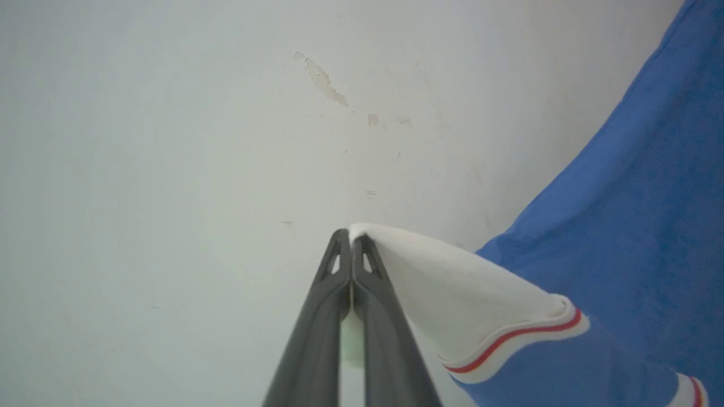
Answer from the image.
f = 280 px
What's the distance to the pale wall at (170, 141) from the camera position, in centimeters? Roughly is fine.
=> It's about 33 cm away.
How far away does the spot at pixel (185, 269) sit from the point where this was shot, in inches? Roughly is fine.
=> That's 14 in.
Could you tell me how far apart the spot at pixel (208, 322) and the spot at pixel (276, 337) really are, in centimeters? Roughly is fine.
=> I'd say 9 cm.
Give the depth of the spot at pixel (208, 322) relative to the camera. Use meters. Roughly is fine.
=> It's roughly 0.36 m from the lens.
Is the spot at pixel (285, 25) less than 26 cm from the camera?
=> No.
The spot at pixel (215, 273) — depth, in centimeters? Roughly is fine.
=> Estimated at 35 cm.
